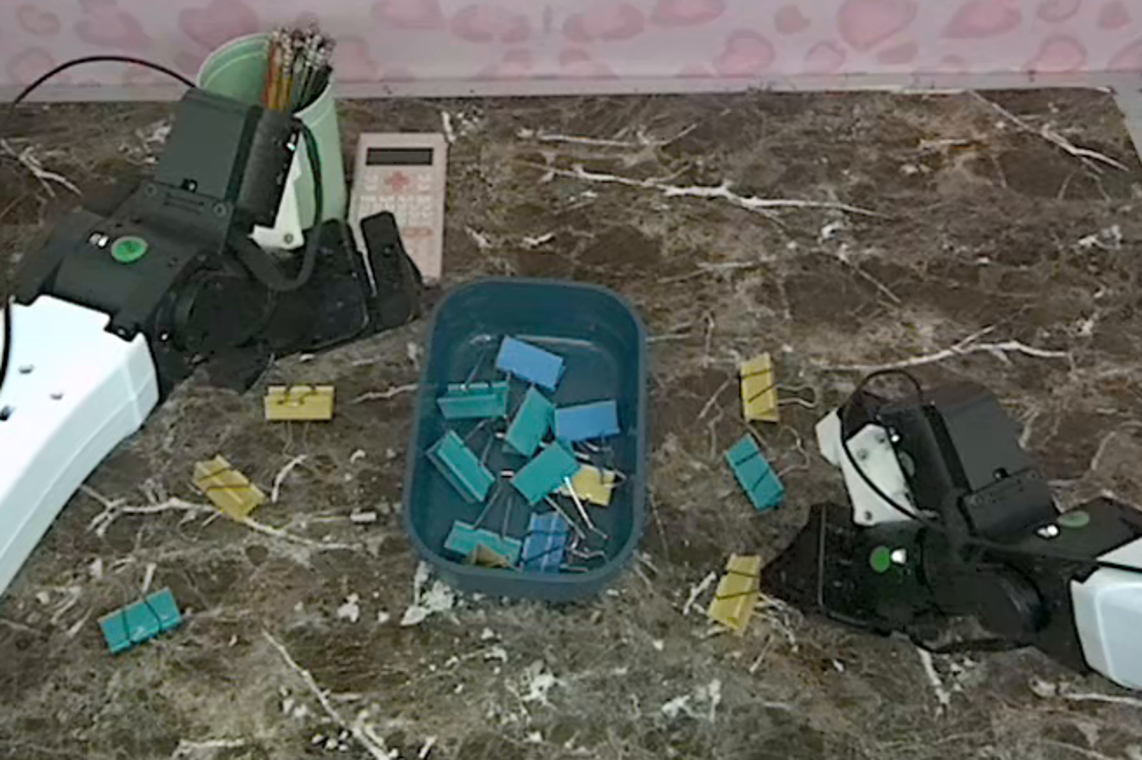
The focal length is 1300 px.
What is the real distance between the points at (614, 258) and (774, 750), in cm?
41.0
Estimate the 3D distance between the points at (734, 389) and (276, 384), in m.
0.36
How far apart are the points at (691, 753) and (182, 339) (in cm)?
48.7
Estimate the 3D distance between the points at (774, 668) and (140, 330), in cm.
55.1
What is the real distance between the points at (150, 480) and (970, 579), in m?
0.59
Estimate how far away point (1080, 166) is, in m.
1.17
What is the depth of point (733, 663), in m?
0.89
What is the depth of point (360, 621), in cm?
90.8
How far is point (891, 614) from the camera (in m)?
0.78
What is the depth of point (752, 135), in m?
1.20
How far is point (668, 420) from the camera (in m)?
1.01
